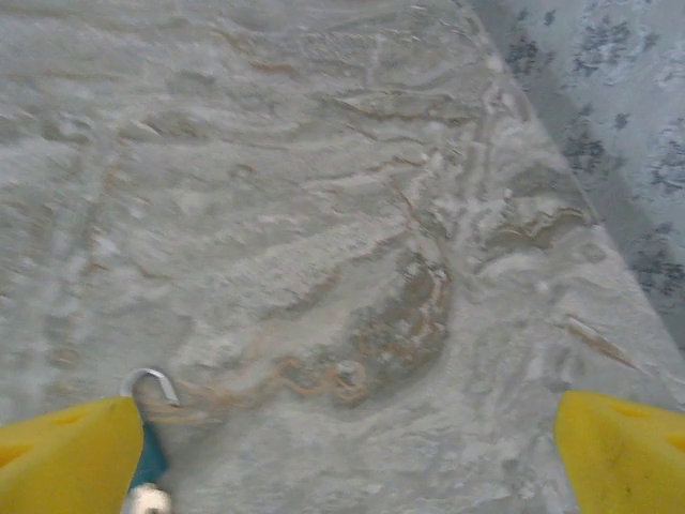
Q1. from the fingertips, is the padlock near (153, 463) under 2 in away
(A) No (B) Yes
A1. A

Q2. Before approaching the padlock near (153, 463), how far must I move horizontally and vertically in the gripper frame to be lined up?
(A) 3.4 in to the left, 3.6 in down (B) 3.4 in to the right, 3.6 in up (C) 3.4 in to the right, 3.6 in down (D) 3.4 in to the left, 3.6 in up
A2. A

